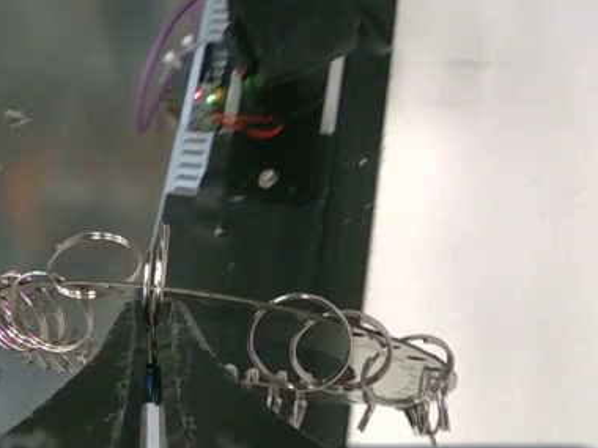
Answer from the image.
Checking: how far is the surface at (441, 436) from my camera right now?
approximately 481 mm
Depth to the surface at (164, 11), please.
approximately 613 mm
What's the straight distance from the surface at (488, 371) over to the surface at (441, 436)?
approximately 56 mm
Please tell me the depth of the surface at (509, 172) as seen from the camera.
approximately 553 mm
Which of these is closer to the viewer: the surface at (488, 371) or the surface at (425, 99)?
the surface at (488, 371)
Is the surface at (59, 40) less than 1000 mm away from where the picture was taken?
yes
distance camera the surface at (398, 98)
approximately 578 mm
